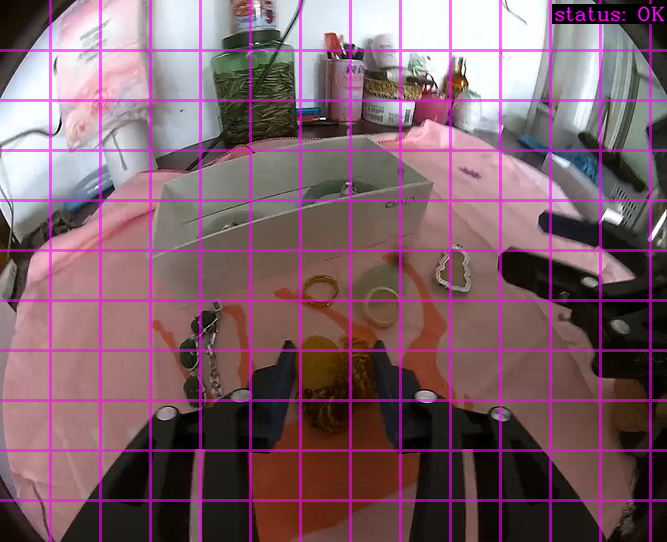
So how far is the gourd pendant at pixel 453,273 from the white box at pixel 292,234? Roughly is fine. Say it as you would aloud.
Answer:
eleven centimetres
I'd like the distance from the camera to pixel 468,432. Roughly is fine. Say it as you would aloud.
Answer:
six centimetres
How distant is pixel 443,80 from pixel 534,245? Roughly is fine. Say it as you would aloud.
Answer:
forty-eight centimetres
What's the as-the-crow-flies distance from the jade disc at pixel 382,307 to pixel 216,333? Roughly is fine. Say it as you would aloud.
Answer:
ten centimetres
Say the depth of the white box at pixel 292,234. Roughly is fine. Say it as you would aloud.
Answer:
fourteen centimetres
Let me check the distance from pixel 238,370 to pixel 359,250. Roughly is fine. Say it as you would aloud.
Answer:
eleven centimetres
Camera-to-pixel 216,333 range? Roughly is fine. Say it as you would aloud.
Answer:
thirteen centimetres
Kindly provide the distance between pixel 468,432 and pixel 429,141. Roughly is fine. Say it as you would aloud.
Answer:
thirty-eight centimetres
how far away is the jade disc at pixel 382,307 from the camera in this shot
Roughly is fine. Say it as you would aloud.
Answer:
fifteen centimetres
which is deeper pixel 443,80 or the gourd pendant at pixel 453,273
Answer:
pixel 443,80
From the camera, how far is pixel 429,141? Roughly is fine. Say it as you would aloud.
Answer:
thirty-two centimetres
